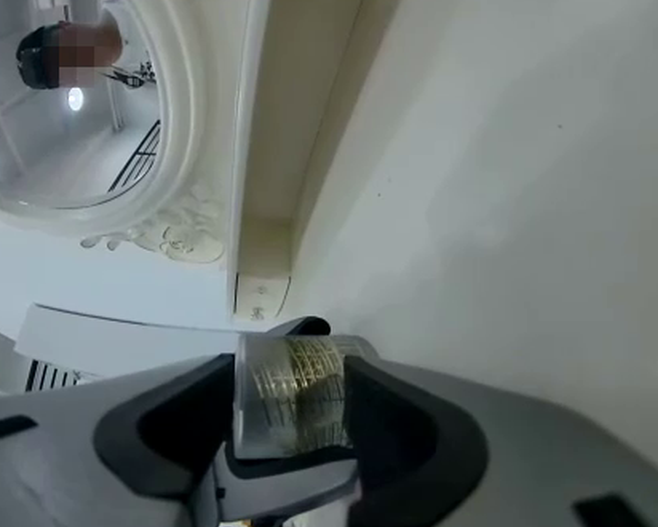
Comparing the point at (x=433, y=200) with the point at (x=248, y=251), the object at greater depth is the point at (x=248, y=251).
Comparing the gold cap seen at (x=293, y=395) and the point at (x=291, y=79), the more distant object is the point at (x=291, y=79).
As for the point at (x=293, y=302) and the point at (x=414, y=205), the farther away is the point at (x=293, y=302).
